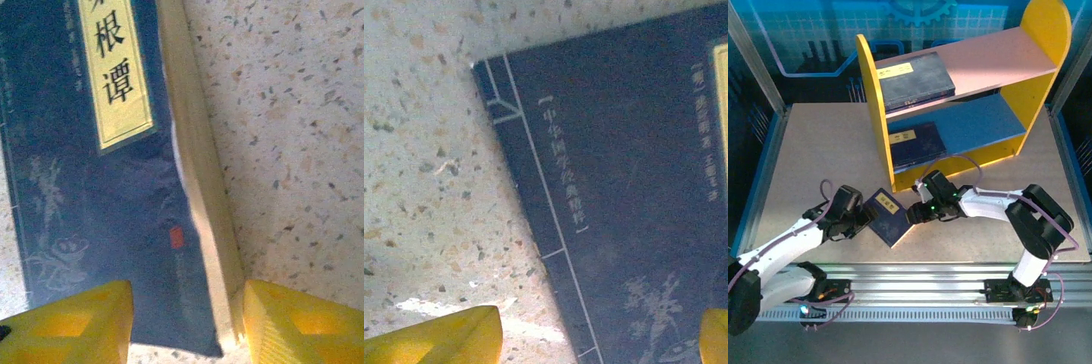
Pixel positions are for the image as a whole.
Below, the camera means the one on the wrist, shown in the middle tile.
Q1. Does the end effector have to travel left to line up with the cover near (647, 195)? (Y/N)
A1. N

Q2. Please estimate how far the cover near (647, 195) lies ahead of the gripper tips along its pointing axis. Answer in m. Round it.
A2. 0.05 metres

